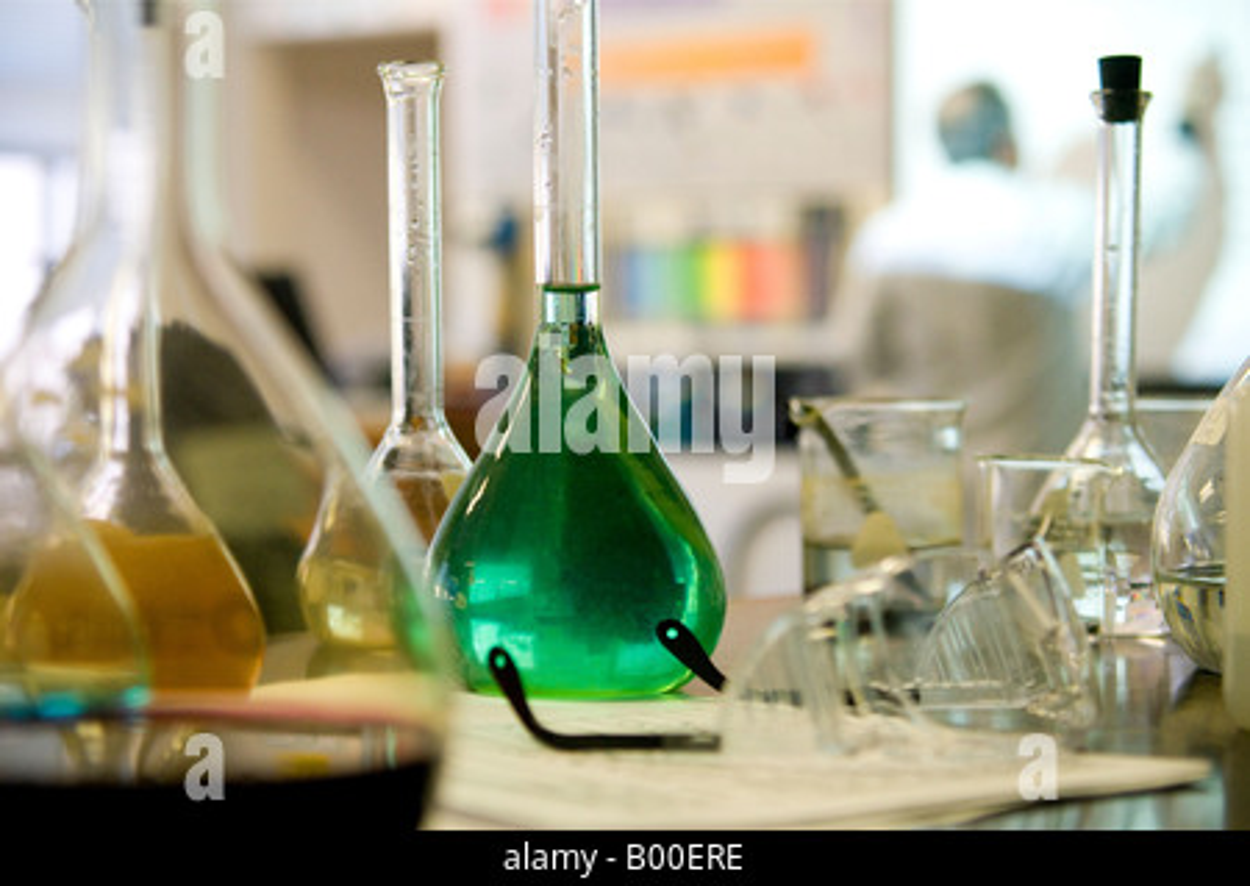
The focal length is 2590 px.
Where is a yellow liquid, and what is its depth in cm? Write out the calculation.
Pixel: (165, 606)
Edges: (20, 584), (262, 631)
Apparent size = √((262 - 20)² + (631 - 584)²) = 247 px
Actual size ≈ 7.0 cm
Depth = focal length · actual size / apparent size = 2590 · 7.0 / 247 = 73.4 cm
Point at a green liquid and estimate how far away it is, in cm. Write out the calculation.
Pixel: (573, 540)
Edges: (548, 323), (593, 695)
Apparent size = √((593 - 548)² + (695 - 323)²) = 375 px
Actual size ≈ 12.9 cm
Depth = focal length · actual size / apparent size = 2590 · 12.9 / 375 = 89.1 cm
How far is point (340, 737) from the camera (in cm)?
68.7
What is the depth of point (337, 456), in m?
0.728
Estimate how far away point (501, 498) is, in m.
0.900
